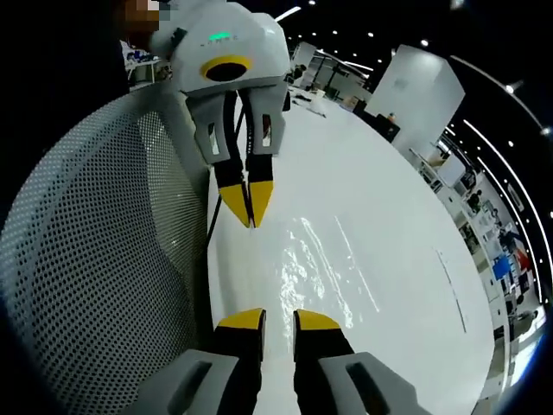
Tell me how far it is between point [201, 144] and point [314, 79]. (Unit: meters)
Answer: About 5.918 meters.
Looking at this photo, what's the depth of point [299, 274] (meters)?
Answer: About 0.214 meters.
Which is closer: point [314, 79], point [377, 119]?
Answer: Point [377, 119].
What's the as-the-crow-flies distance from point [367, 170] to point [360, 119] (meters)?
Answer: About 1.173 meters.
From this vantage point, how far off is point [201, 144] (meters)?
Answer: About 0.136 meters.
Give me the direct distance from point [397, 290] to point [299, 274]. (Unit: meters)
Answer: About 0.191 meters.
Could you estimate how far point [360, 119] is from the camera (meters)?
Answer: About 1.318 meters.
Quick one: point [397, 290] or point [367, 170], which is farther out from the camera?
Answer: Point [367, 170].
